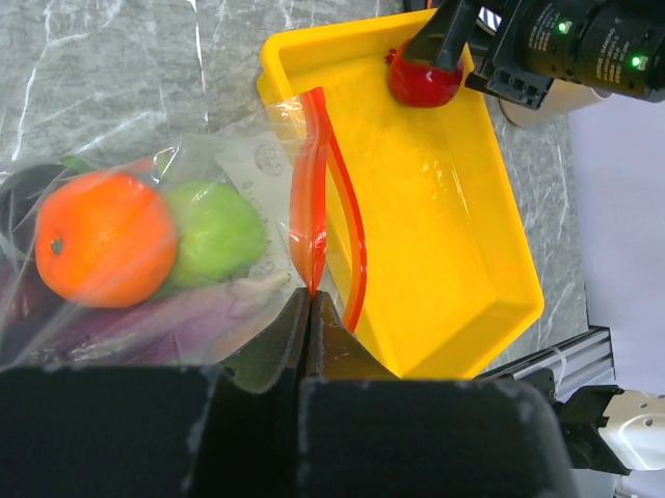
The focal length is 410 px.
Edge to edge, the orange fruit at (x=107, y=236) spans 7.7cm.
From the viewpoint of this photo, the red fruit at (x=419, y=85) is 41.4cm away.
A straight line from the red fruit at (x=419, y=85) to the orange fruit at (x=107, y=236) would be 32.8cm long.
